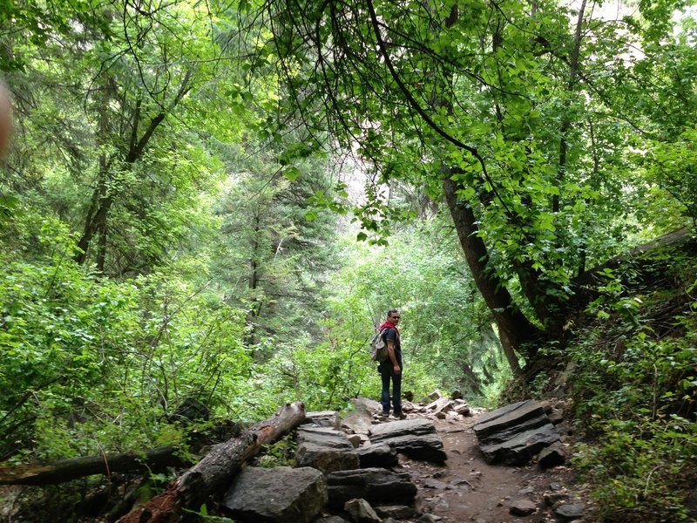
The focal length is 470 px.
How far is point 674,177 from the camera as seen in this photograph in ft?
23.1

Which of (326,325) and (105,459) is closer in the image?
(105,459)

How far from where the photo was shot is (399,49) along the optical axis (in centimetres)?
503

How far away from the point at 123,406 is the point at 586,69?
1063 cm

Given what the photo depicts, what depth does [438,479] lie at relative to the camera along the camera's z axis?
6.27 metres

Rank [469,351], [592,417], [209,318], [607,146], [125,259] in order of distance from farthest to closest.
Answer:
[469,351] → [125,259] → [607,146] → [209,318] → [592,417]

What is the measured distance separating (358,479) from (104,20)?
632cm

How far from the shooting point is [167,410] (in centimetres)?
595

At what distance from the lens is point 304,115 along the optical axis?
16.2ft

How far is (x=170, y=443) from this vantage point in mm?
4859

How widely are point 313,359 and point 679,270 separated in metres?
6.39

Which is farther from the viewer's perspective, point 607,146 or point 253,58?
point 607,146

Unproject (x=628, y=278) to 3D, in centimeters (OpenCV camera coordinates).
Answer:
(368, 22, 620)

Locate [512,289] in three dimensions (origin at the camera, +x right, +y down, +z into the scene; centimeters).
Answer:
(374, 65, 1075)

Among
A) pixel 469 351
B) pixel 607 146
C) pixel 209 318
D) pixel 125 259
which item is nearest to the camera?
pixel 209 318

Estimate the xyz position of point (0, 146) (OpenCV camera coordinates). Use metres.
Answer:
(-0.60, -0.20, 0.81)

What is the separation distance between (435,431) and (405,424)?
1.64 ft

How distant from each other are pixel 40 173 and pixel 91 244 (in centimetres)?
259

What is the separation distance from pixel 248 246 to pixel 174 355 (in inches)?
497

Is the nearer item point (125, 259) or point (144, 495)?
point (144, 495)

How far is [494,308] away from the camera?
10.1m

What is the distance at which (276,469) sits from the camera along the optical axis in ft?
16.0

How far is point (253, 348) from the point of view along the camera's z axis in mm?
7941
